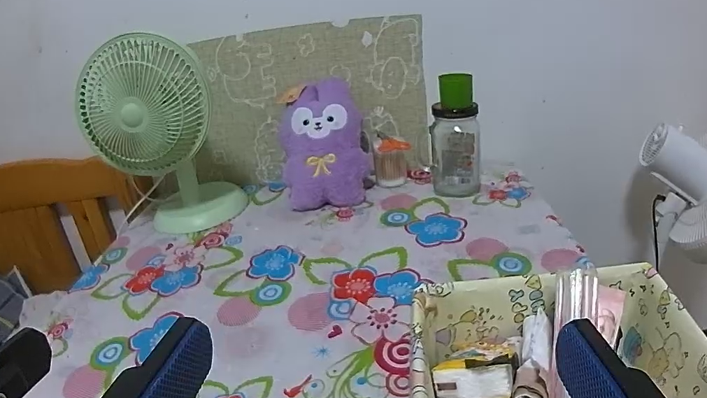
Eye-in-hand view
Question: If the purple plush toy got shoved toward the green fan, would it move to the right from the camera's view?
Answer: no

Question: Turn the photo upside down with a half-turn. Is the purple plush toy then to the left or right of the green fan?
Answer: left

